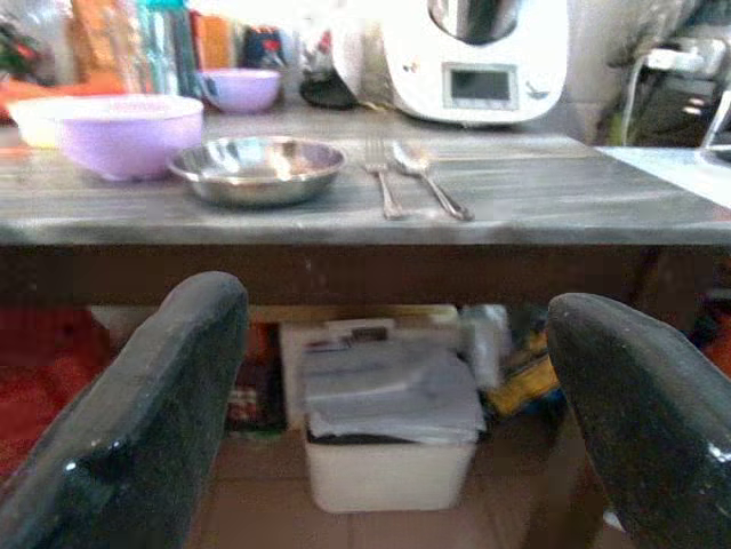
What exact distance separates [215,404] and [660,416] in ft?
0.23

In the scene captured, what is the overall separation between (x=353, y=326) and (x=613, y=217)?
0.62 meters

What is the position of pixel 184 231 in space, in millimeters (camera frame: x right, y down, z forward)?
(-145, -32, 367)

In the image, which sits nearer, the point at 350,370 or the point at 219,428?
the point at 219,428

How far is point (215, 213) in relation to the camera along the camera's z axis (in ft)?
1.27

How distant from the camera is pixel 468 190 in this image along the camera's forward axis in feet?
1.50

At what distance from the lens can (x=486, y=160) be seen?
57.0 centimetres

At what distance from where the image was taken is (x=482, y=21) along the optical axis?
726 millimetres

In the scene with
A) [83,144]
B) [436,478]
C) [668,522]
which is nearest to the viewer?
[668,522]

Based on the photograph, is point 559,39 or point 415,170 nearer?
point 415,170

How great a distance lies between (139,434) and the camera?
57 mm

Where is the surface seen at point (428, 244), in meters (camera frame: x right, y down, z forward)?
(0.049, -0.023, 0.384)

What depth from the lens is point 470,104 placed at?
2.370ft

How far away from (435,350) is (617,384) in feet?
3.00

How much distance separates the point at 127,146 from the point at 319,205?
181 millimetres

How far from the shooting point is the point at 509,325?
3.091 feet

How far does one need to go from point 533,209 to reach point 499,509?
770 millimetres

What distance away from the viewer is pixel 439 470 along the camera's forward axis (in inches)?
35.03

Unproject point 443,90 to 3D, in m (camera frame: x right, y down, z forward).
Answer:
(0.117, -0.284, 0.727)

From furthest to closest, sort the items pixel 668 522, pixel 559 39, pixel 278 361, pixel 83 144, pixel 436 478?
pixel 278 361
pixel 436 478
pixel 559 39
pixel 83 144
pixel 668 522

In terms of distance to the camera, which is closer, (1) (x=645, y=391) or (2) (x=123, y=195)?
(1) (x=645, y=391)

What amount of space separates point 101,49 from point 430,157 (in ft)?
2.20

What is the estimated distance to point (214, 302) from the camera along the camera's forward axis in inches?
3.29
